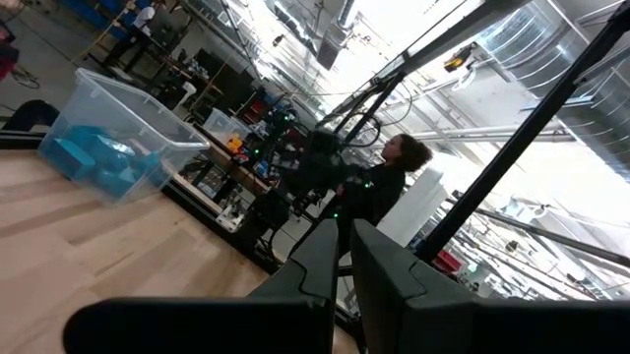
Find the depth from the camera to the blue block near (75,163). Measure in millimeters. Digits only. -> 492
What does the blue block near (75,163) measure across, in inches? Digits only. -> 1.8
